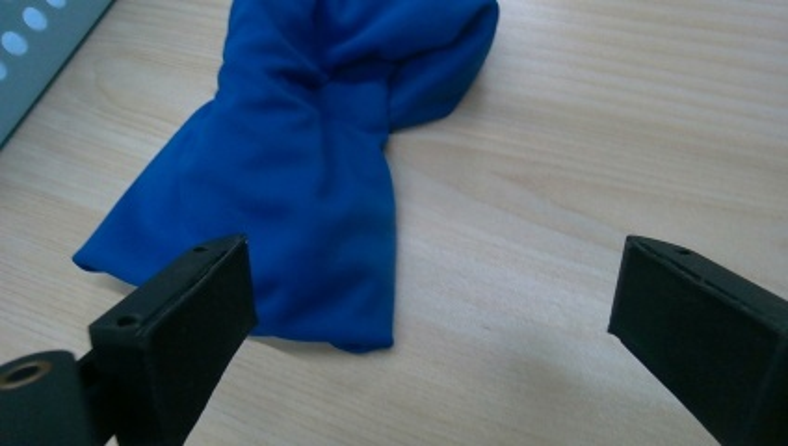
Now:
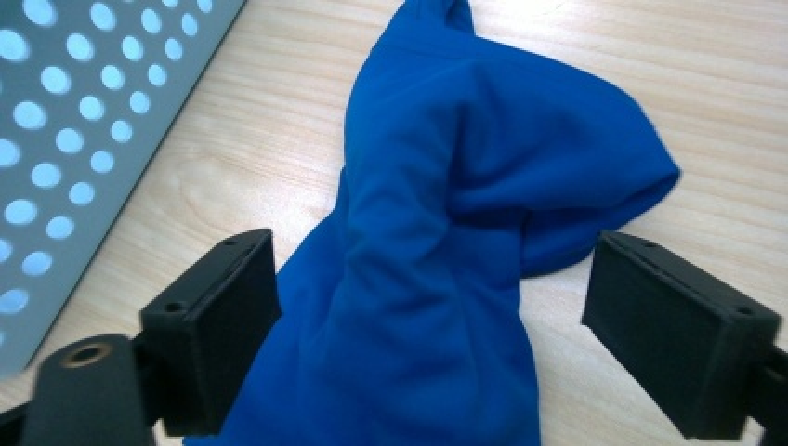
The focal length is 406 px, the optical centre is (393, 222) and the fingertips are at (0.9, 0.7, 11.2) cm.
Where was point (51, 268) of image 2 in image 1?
out of view
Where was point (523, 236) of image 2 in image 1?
[389, 88]
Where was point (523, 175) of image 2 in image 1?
[376, 23]
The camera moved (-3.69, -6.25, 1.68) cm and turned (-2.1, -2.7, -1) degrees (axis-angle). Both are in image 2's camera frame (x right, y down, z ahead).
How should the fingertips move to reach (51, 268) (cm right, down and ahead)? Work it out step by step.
Match in image 1: out of view, so can't triangulate
Depth ≈ 15.5 cm
Right of the camera = (x - centre x) · depth / focal length = (51 - 393) · 15.5 / 406 = -13.1 cm
Down from the camera = (y - centre y) · depth / focal length = (268 - 222) · 15.5 / 406 = 1.8 cm
Offset = (right, down, depth) - fingertips = (-13.1, 1.8, 15.5) - (0.9, 0.7, 11.2) = (-14.0, 1.1, 4.3) cm
Is that point where the fingertips would close? no
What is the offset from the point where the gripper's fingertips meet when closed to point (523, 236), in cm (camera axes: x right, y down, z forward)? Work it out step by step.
Match in image 1: (389, 88)
Lens distortion: small
With the camera's turn undone = (389, 88) rotated by (2.1, 2.7, 1) degrees = (411, 71)
Parallax in y = 71 - 236 = -165 px
Pixels from centre = 71 - 222 = -151 px
Depth = (focal length · move down - pixels from centre · move ahead) / parallax = (406 · (-6.25) - (-151) · 1.68) / (-165) = (-2537.5 - (-253.68)) / (-165) = -2283.82 / (-165) = 13.8 cm
Right of the camera = (x - centre x) · depth / focal length = (523 - 393) · 13.8 / 406 = 4.4 cm
Down from the camera = (y - centre y) · depth / focal length = (236 - 222) · 13.8 / 406 = 0.5 cm
Offset = (right, down, depth) - fingertips = (4.4, 0.5, 13.8) - (0.9, 0.7, 11.2) = (3.5, -0.2, 2.6) cm
Is that point where the fingertips would close? no
